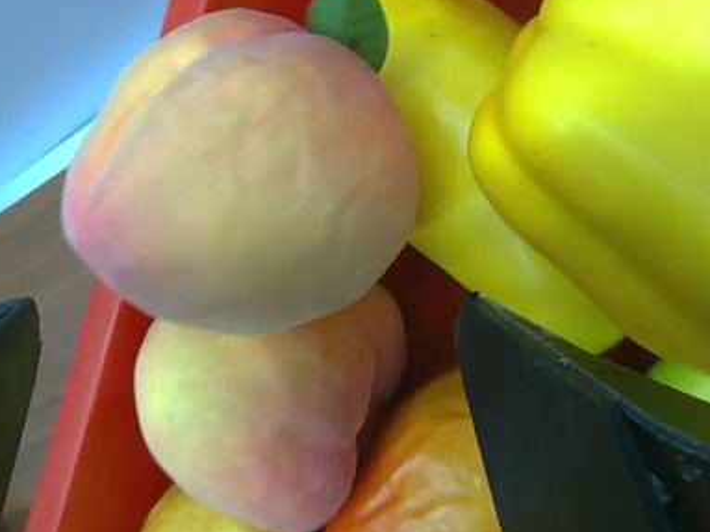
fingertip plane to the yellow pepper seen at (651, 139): 0.7 centimetres.
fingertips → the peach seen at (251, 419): 4.4 centimetres.
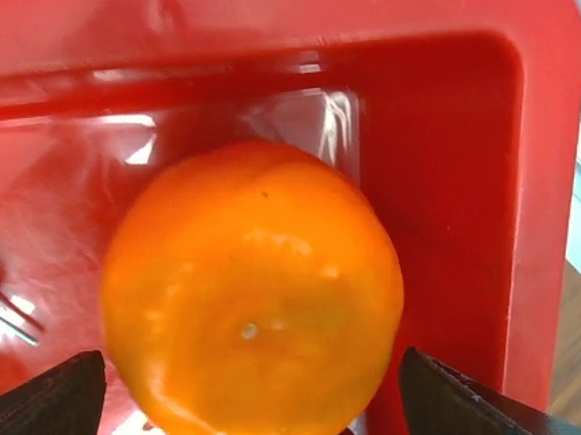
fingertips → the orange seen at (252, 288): 3.6 centimetres.
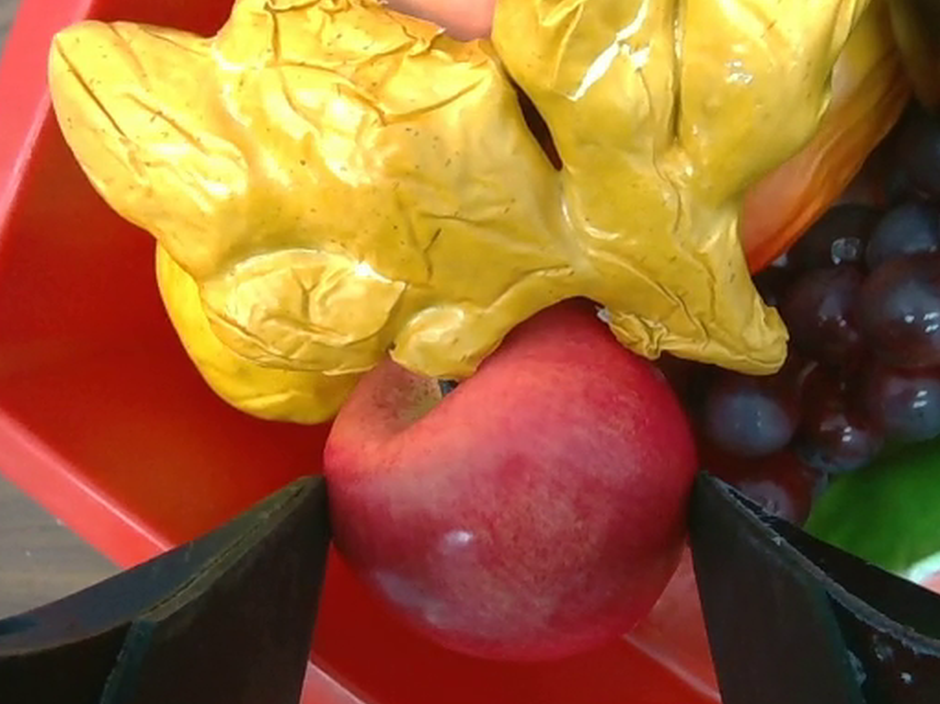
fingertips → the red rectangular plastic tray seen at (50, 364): 10.8 centimetres.
